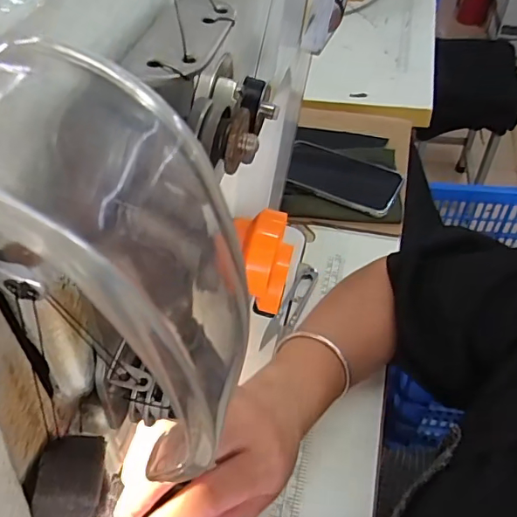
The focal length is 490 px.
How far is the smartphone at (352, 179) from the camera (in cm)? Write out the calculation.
Opposite edges: (290, 162), (396, 197)
Actual size across the view ~ 14.8 cm
Size in pixels = sqrt((396 - 290)**2 + (197 - 162)**2) = 112 px
Depth = focal length * actual size / size in pixels = 490 * 14.8 / 112 = 64.8 cm
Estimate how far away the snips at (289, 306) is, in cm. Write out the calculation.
Opposite edges: (305, 263), (260, 351)
Actual size across the view ~ 11.1 cm
Size in pixels = sqrt((305 - 260)**2 + (351 - 263)**2) = 99 px
Depth = focal length * actual size / size in pixels = 490 * 11.1 / 99 = 54.9 cm
